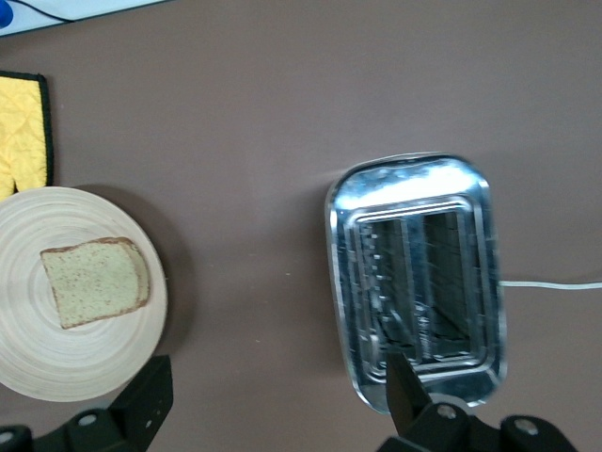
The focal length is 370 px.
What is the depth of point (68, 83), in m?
0.515
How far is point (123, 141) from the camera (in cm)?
51.9
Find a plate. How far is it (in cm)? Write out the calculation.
Pixel: (53, 363)
Edges: (83, 191), (83, 399)
Size in pixels = 399 - 191 = 208 px
Physical size ≈ 29.5 cm
Distance = focal length · physical size / size in pixels = 370 · 29.5 / 208 = 52.5 cm
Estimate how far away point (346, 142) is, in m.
0.505
